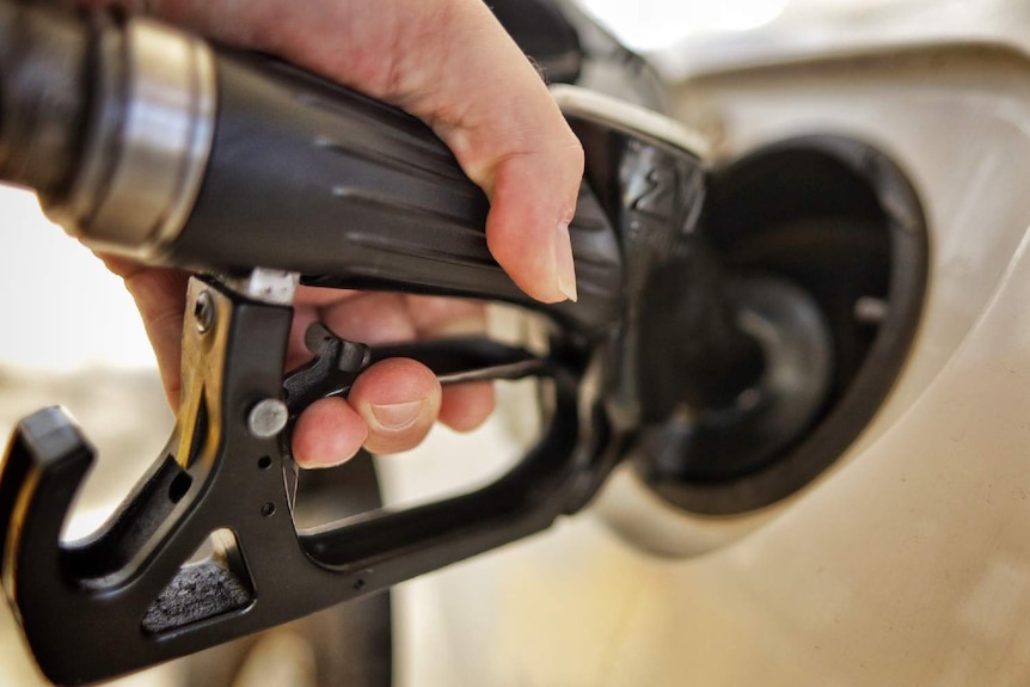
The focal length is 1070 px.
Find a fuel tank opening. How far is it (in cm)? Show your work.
Location: (821, 308)
Endpoints: (731, 513), (860, 143)
Apparent span = √((860 - 731)² + (513 - 143)²) = 392 px
Real span ≈ 14.7 cm
Distance = focal length × real span / apparent span = 1070 × 14.7 / 392 = 40.1 cm
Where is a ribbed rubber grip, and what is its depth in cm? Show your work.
Location: (361, 200)
Endpoints: (214, 146), (619, 289)
Apparent span = √((619 - 214)² + (289 - 146)²) = 430 px
Real span ≈ 10.2 cm
Distance = focal length × real span / apparent span = 1070 × 10.2 / 430 = 25.4 cm
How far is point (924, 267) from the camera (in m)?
0.333
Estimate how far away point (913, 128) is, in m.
0.353
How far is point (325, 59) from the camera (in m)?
0.262
